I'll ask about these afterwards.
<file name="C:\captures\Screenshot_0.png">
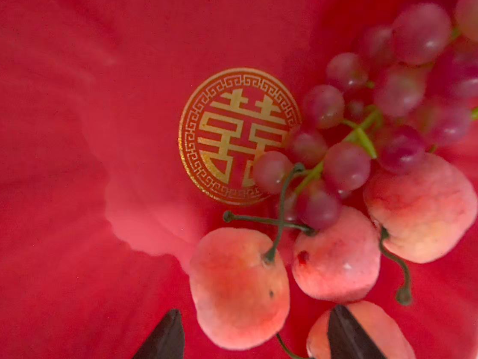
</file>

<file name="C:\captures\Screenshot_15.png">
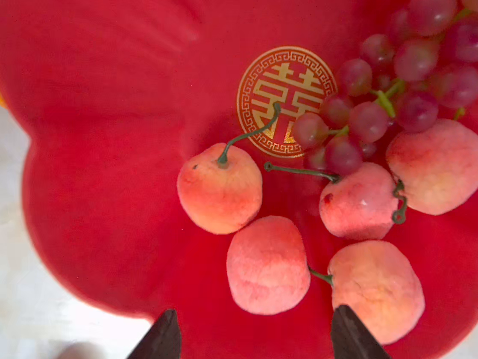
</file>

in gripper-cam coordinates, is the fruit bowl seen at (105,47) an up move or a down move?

up

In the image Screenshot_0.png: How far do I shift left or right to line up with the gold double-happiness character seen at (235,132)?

left by 0.8 centimeters

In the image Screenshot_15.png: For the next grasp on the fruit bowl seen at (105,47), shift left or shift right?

left

